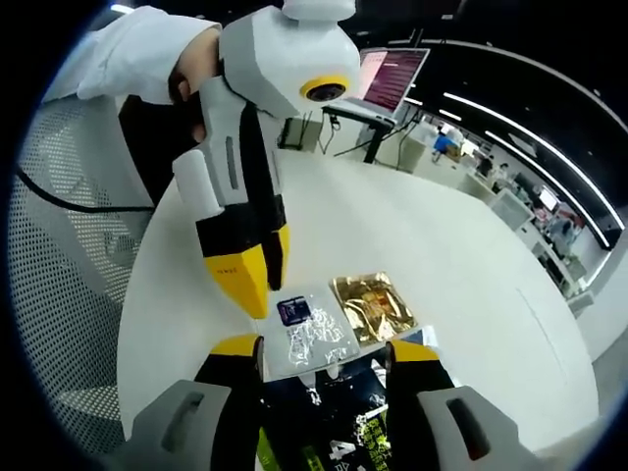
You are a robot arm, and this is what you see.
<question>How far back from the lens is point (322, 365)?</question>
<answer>Approx. 11.9 centimeters.</answer>
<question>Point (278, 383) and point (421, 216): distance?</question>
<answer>Approx. 34.6 centimeters.</answer>
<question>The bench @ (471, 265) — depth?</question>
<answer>Approx. 27.8 centimeters.</answer>
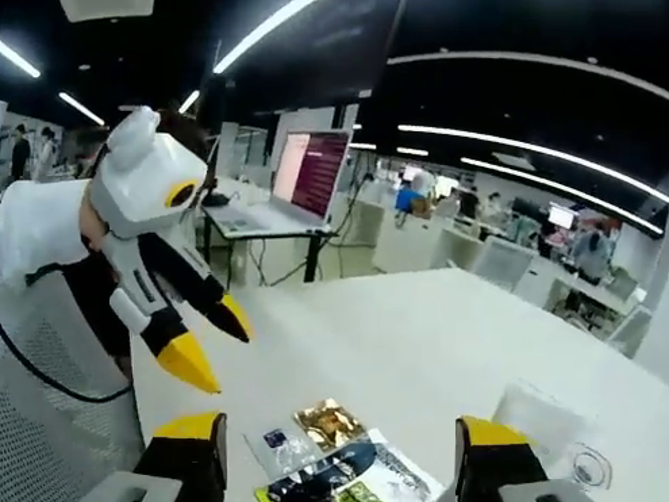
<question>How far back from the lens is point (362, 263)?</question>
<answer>Approx. 339.1 centimeters.</answer>
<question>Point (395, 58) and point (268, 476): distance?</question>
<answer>Approx. 398.9 centimeters.</answer>
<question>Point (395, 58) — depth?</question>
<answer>Approx. 301.1 centimeters.</answer>
